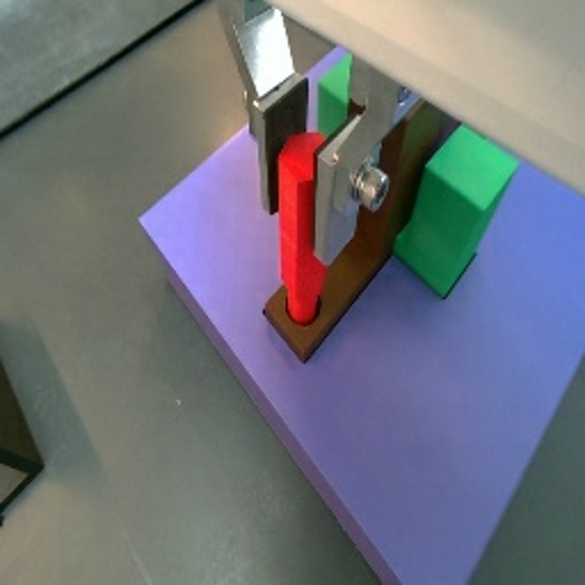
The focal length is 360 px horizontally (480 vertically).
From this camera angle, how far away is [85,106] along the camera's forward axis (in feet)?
1.216

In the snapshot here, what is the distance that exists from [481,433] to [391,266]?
80mm

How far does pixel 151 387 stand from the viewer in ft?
0.803

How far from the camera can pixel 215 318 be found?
0.201 metres

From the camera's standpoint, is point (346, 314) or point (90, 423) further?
point (90, 423)

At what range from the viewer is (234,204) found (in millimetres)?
235

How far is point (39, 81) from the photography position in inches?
14.33

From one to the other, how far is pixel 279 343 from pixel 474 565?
11.4 cm

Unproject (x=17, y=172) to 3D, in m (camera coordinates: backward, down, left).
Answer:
(-0.336, -0.086, 0.256)

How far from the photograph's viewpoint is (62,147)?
34.7 centimetres

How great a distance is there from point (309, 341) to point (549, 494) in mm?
159

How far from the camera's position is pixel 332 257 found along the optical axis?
15.1 cm

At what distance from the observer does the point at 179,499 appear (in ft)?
0.706

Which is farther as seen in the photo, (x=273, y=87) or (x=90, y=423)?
(x=90, y=423)

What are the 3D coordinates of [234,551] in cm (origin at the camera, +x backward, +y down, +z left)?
(-20.3, 11.2, 3.0)

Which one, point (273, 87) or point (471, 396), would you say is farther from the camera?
point (471, 396)

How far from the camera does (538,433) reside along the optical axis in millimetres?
167

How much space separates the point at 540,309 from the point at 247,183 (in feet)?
0.597

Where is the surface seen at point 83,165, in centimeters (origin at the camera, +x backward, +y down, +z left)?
(-33.5, -9.0, 19.2)

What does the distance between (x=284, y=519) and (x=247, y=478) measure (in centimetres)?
2.8

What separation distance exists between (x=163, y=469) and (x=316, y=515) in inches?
3.82

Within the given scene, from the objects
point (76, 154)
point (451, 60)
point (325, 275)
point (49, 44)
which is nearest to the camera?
point (451, 60)

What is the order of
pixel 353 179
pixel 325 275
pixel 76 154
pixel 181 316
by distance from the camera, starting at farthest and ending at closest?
pixel 76 154 → pixel 181 316 → pixel 325 275 → pixel 353 179
